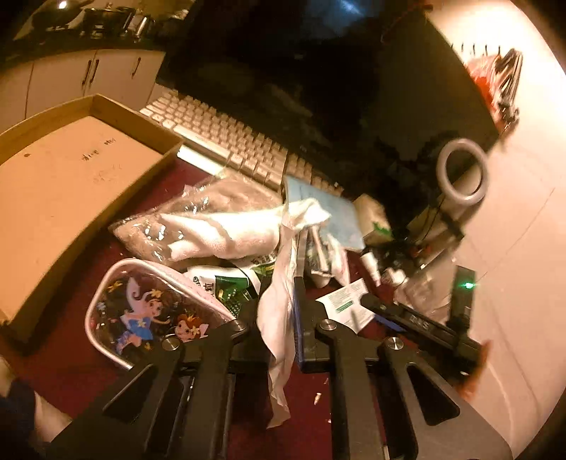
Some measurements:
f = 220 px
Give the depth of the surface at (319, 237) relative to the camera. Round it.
~28 cm
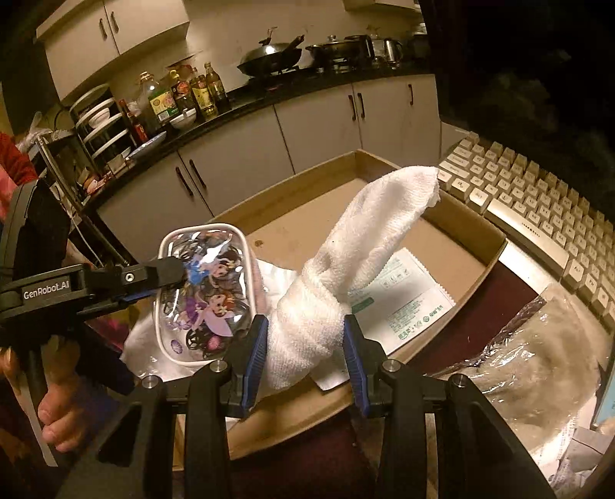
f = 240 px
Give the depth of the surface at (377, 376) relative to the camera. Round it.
~8 cm
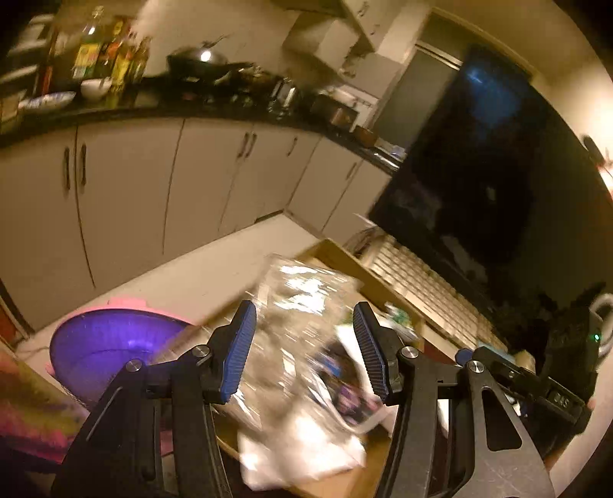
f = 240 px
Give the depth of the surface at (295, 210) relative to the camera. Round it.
~178 cm
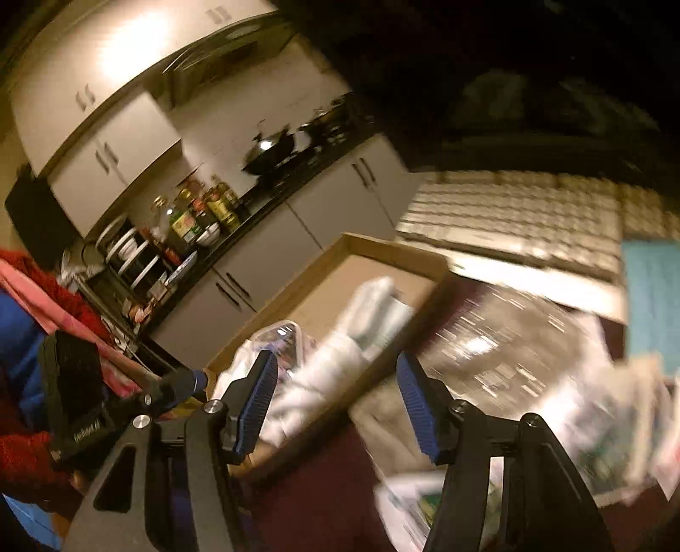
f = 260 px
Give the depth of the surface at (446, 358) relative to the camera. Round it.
~19 cm
